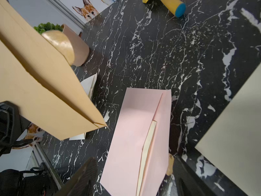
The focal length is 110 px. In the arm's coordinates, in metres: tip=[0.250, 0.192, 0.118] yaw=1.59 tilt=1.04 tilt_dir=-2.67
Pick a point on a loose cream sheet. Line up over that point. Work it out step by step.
Loose cream sheet: at (254, 127)
Going straight down, the gripper lands at: (176, 157)
Error right in the image: about 0.099 m
Error up in the image: about 0.034 m
Image right, in the arm's axes = (cos(yaw), sin(yaw)) = (cos(1.59), sin(1.59)) = (-0.019, 1.000)
Image up, in the arm's axes = (-sin(yaw), cos(yaw)) = (-1.000, -0.019)
Move = error right * image right + error up * image up = 0.099 * (-0.019, 1.000) + 0.034 * (-1.000, -0.019) = (-0.036, 0.098) m
Target = tip + move = (0.250, 0.192) + (-0.036, 0.098) = (0.214, 0.290) m
Length of the move = sqrt((-0.036)^2 + 0.098^2) = 0.104 m
Lined up already (within 0.02 m)? 0.104 >= 0.02, so no
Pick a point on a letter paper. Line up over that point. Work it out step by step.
Letter paper: at (148, 144)
Going straight down, the gripper lands at: (176, 157)
Error right in the image: about -0.049 m
Error up in the image: about 0.020 m
Image right, in the arm's axes = (cos(yaw), sin(yaw)) = (cos(1.59), sin(1.59)) = (-0.019, 1.000)
Image up, in the arm's axes = (-sin(yaw), cos(yaw)) = (-1.000, -0.019)
Move = error right * image right + error up * image up = -0.049 * (-0.019, 1.000) + 0.020 * (-1.000, -0.019) = (-0.019, -0.049) m
Target = tip + move = (0.250, 0.192) + (-0.019, -0.049) = (0.231, 0.143) m
Length of the move = sqrt((-0.019)^2 + (-0.049)^2) = 0.053 m
Lined up already (within 0.02 m)? 0.053 >= 0.02, so no
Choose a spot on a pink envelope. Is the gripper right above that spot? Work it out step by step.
Pink envelope: at (132, 128)
Going straight down, the gripper lands at: (176, 157)
Error right in the image: about -0.087 m
Error up in the image: about 0.050 m
Image right, in the arm's axes = (cos(yaw), sin(yaw)) = (cos(1.59), sin(1.59)) = (-0.019, 1.000)
Image up, in the arm's axes = (-sin(yaw), cos(yaw)) = (-1.000, -0.019)
Move = error right * image right + error up * image up = -0.087 * (-0.019, 1.000) + 0.050 * (-1.000, -0.019) = (-0.048, -0.088) m
Target = tip + move = (0.250, 0.192) + (-0.048, -0.088) = (0.202, 0.104) m
Length of the move = sqrt((-0.048)^2 + (-0.088)^2) = 0.100 m
Lined up (within 0.02 m)? 0.100 >= 0.02, so no
